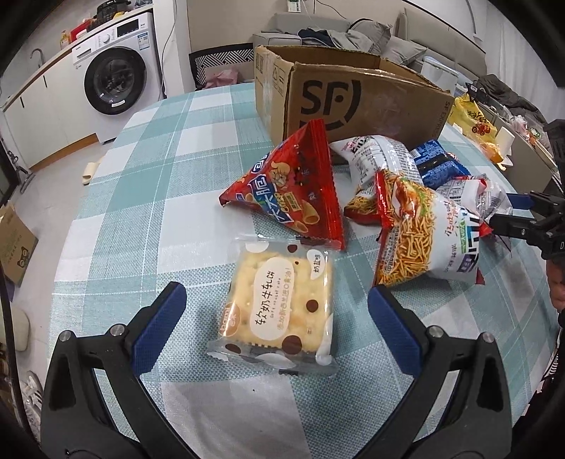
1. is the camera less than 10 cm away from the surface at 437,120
no
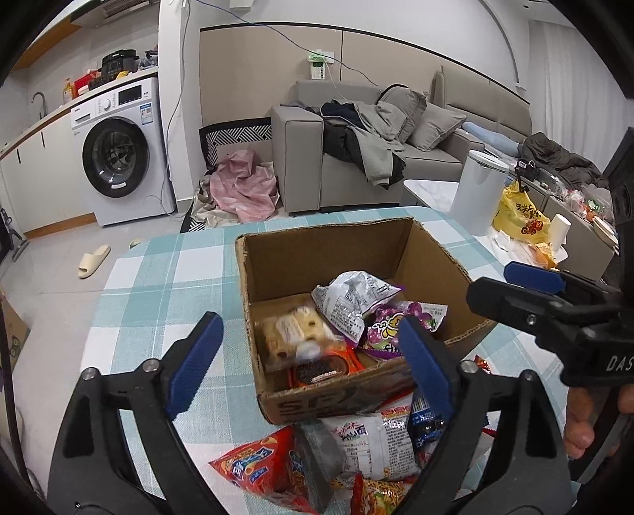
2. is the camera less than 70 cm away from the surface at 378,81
no
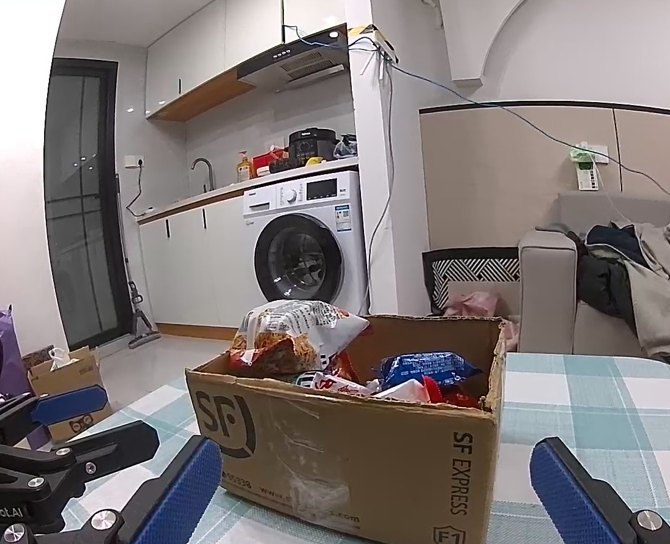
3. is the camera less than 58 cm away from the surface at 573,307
no
